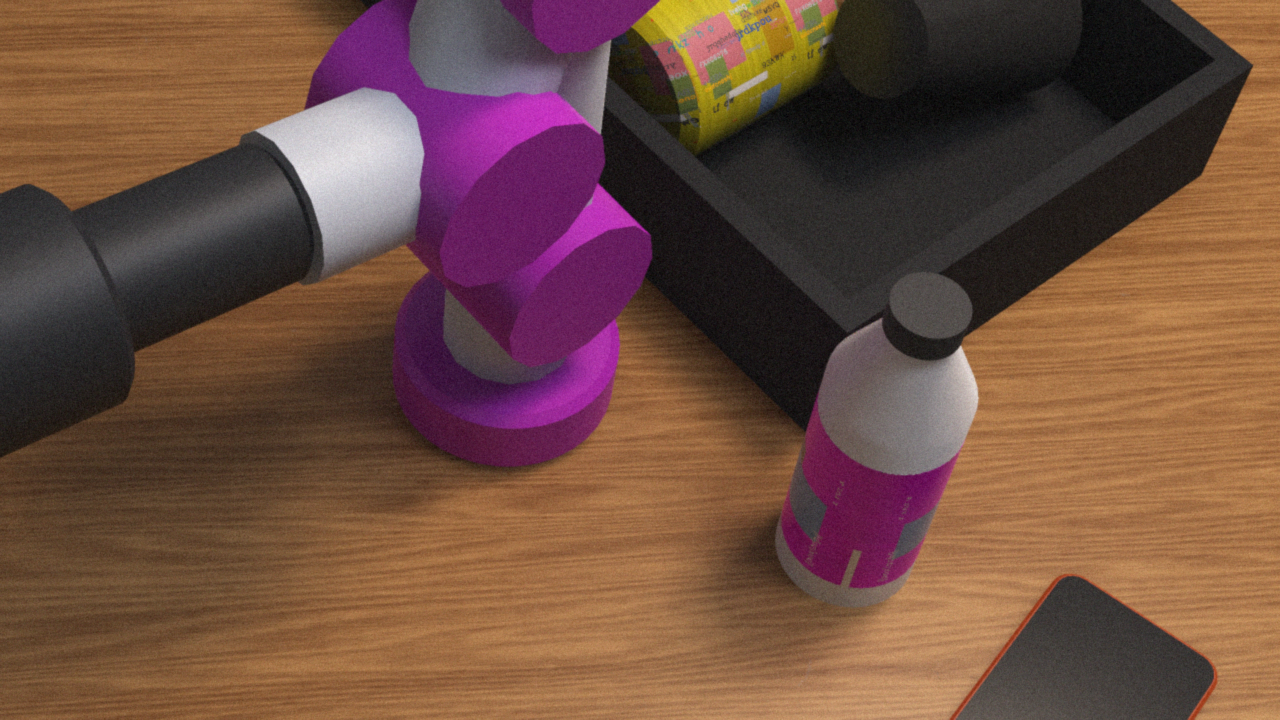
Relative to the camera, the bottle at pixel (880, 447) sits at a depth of 832mm.
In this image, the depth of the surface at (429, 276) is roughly 950mm.
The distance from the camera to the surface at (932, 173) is 1064mm.
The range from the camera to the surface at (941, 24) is 995mm.
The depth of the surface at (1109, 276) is 1043mm.
